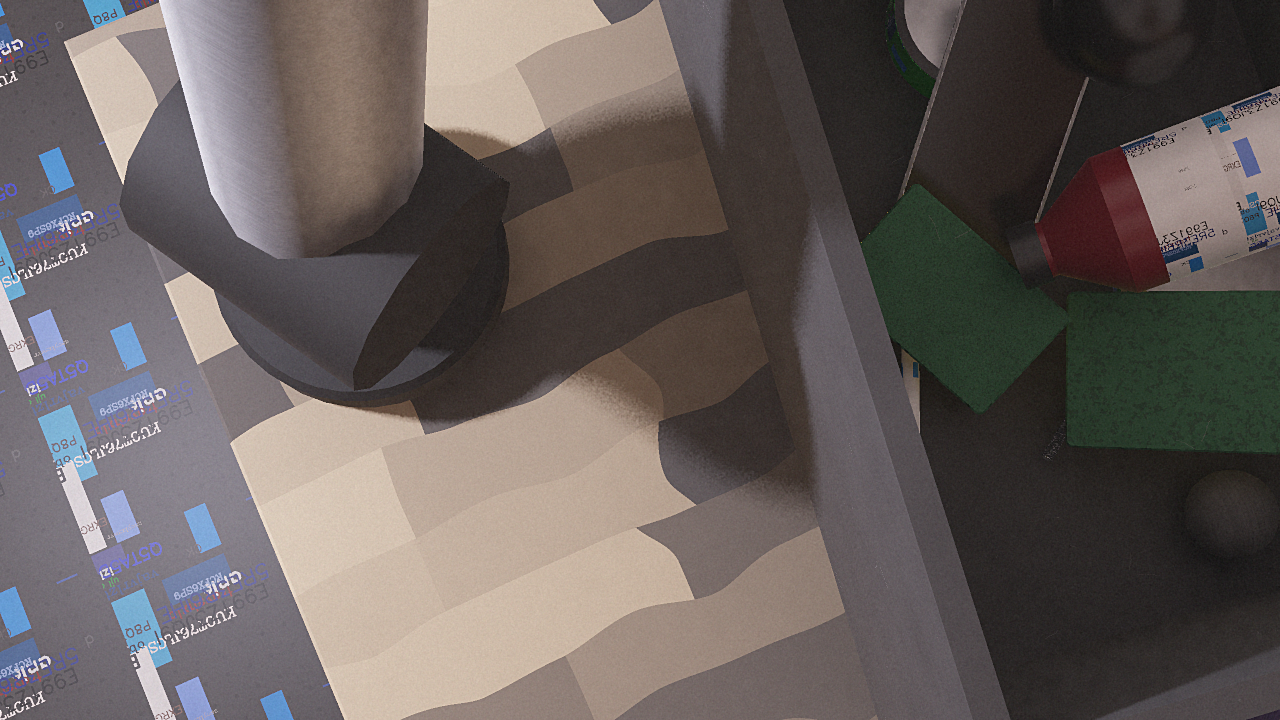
* **the bottle at x=1164, y=204 z distance from camera:** 64.5 centimetres
* **distance camera to point x=1112, y=577:** 74.3 centimetres
* **the sponge at x=956, y=300 camera depth:** 71.4 centimetres
* **depth at the phone at x=997, y=118:** 73.4 centimetres
* **3D dist the bottle at x=1164, y=204 to point x=1125, y=27:** 7.9 centimetres
* **Euclidean the sponge at x=956, y=300–point x=1207, y=522:** 15.9 centimetres
* **real distance point x=1112, y=577 to point x=706, y=678:** 20.6 centimetres
